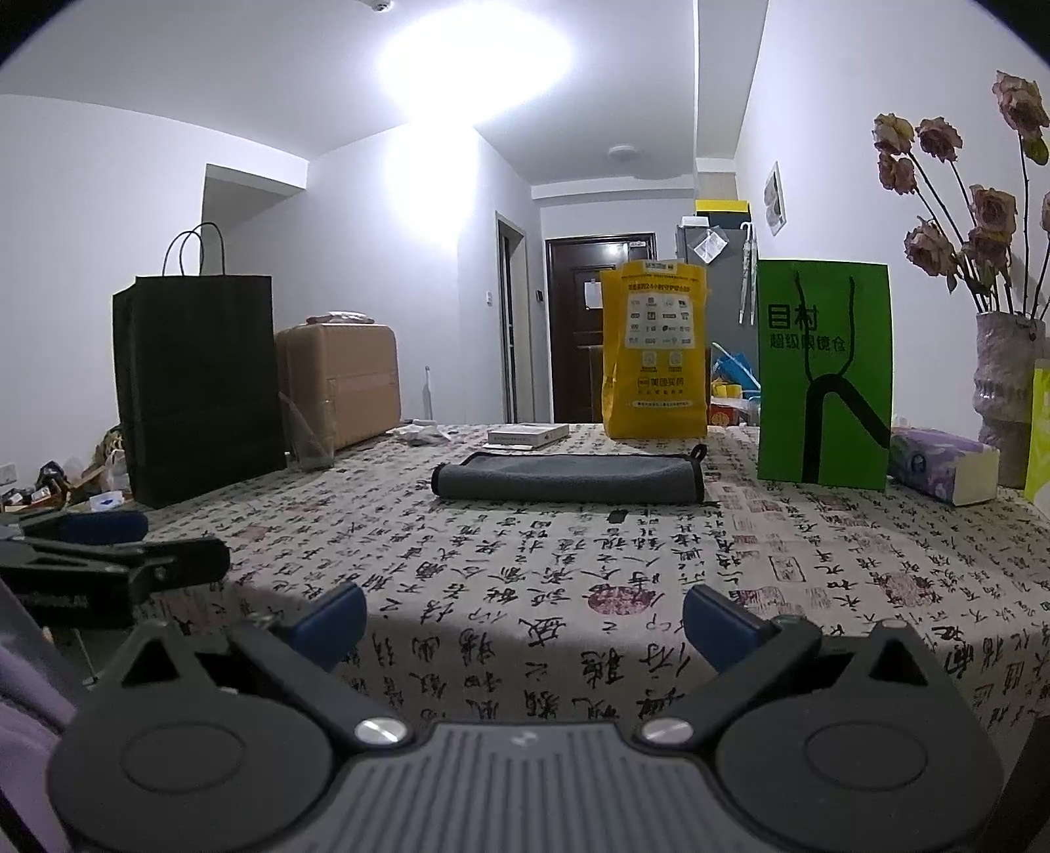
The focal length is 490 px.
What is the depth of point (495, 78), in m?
2.329
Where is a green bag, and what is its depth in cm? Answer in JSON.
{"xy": [825, 324], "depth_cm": 46.9}
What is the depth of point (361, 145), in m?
2.933
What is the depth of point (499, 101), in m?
2.650
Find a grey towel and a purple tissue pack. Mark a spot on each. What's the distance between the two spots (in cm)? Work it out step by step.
Grey towel: pixel (559, 478), depth: about 50.2 cm
Purple tissue pack: pixel (945, 478), depth: about 39.2 cm
Offset across the image: about 42.9 cm
Depth offset = 50.2 - 39.2 = 11.0 cm
Total distance = sqrt(offset across the image^2 + depth offset^2) = sqrt(42.9^2 + 11.0^2) = 44.3 cm
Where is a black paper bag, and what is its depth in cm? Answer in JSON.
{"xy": [195, 356], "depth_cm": 56.0}
